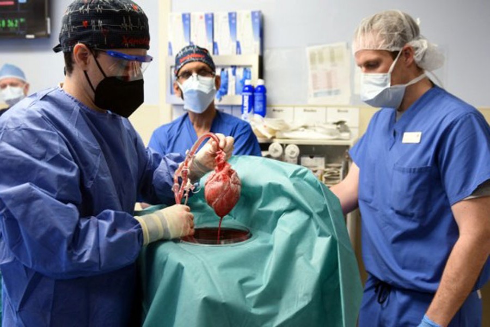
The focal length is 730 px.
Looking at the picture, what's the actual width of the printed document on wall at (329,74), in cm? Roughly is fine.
roughly 21cm

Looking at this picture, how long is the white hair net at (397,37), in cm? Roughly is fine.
roughly 30cm

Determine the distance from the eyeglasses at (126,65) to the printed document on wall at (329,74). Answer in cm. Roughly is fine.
roughly 195cm

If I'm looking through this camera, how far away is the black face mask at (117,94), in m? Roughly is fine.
roughly 1.91m

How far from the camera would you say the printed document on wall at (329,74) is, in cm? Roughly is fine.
roughly 372cm

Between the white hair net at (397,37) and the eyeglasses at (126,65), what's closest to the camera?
the eyeglasses

